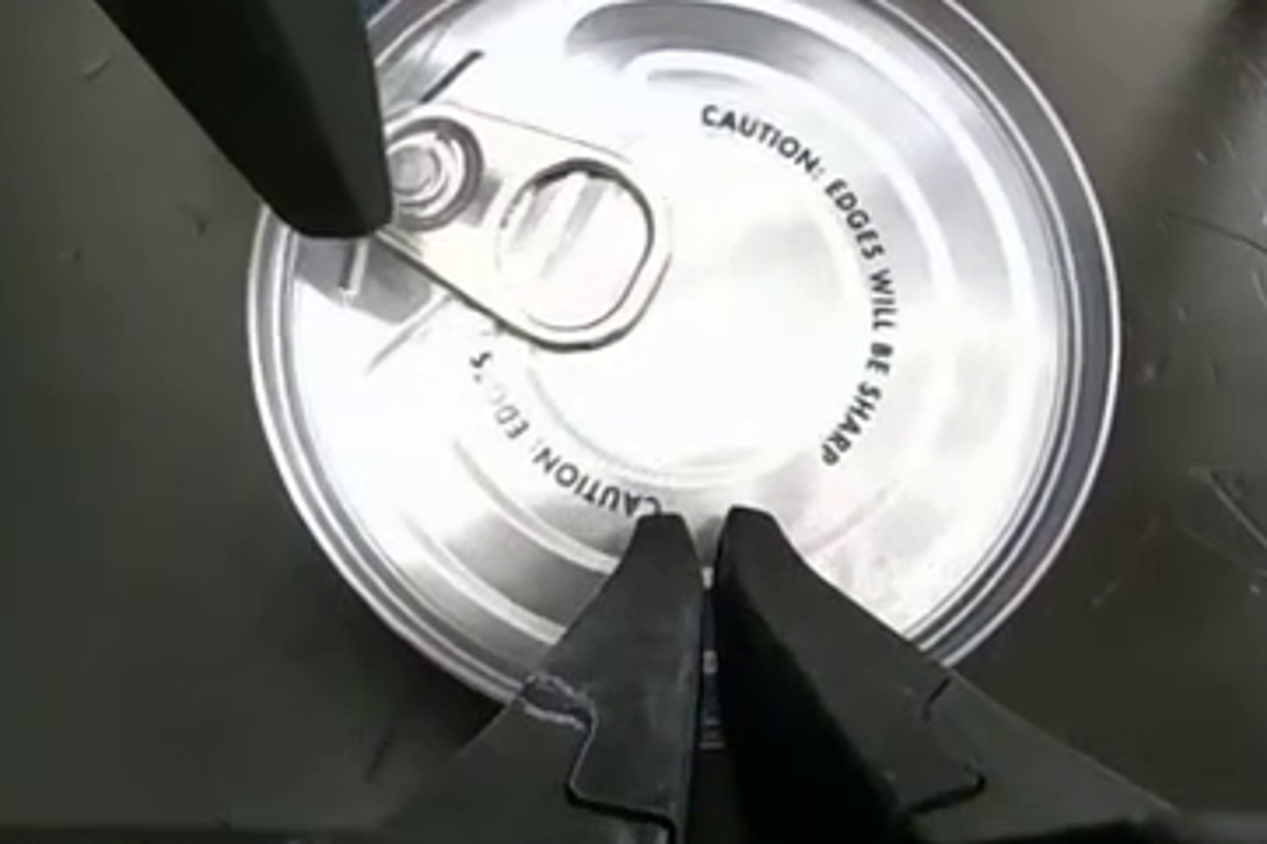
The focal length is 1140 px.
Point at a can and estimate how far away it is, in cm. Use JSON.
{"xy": [852, 376], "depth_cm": 11.0}
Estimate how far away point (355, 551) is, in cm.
10.6
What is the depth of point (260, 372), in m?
0.111
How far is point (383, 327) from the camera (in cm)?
11.2
